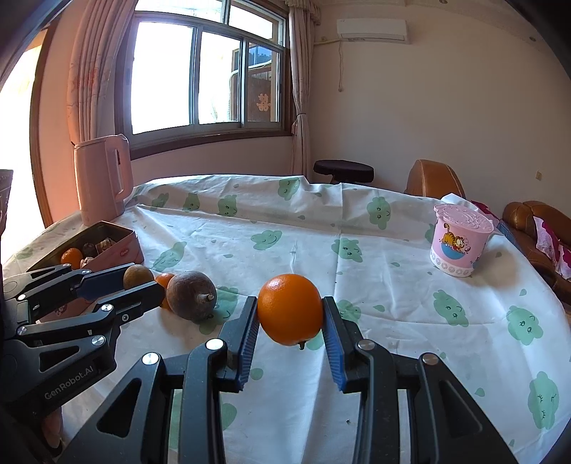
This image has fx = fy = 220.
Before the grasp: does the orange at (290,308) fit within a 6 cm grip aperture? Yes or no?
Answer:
Yes.
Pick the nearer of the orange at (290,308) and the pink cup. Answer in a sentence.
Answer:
Between the orange at (290,308) and the pink cup, the one more in the foreground is the orange.
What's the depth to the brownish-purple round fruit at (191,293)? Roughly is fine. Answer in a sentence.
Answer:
In camera coordinates, the brownish-purple round fruit at (191,293) has a depth of 17 cm.
